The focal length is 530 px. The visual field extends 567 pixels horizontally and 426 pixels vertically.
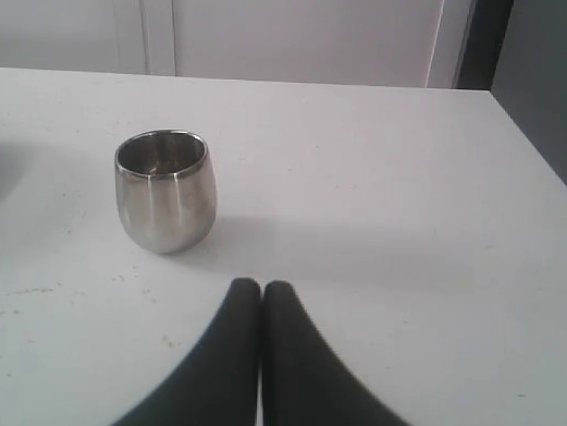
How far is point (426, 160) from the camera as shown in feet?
1.819

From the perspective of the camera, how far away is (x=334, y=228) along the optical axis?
45.1 centimetres

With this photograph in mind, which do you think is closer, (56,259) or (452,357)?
(452,357)

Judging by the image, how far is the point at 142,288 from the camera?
38.4 cm

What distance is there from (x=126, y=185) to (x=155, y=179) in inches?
0.89

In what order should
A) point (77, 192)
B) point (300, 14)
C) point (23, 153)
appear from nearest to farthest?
point (77, 192)
point (23, 153)
point (300, 14)

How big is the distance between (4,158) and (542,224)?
50.4 cm

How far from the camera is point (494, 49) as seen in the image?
3.653ft

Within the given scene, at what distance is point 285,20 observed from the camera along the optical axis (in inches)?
42.63

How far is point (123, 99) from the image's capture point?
0.654 m

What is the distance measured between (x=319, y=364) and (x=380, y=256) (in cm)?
34.7

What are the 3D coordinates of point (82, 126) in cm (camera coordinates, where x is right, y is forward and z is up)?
(-22.5, 58.8, 9.6)

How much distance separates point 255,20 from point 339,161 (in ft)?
2.131

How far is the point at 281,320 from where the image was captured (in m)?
0.098

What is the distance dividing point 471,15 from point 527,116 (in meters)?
0.250

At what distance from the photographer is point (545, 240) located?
0.452 meters

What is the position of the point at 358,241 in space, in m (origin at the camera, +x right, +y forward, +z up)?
(0.061, 0.439, -0.023)

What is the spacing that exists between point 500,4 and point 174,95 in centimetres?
73.6

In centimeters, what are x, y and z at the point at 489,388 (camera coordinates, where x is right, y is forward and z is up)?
(12.0, 33.0, -10.2)

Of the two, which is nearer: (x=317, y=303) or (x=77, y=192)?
(x=317, y=303)

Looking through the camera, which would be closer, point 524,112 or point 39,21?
point 524,112

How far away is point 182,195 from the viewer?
375 millimetres

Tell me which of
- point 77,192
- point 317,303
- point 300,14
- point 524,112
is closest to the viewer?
point 317,303
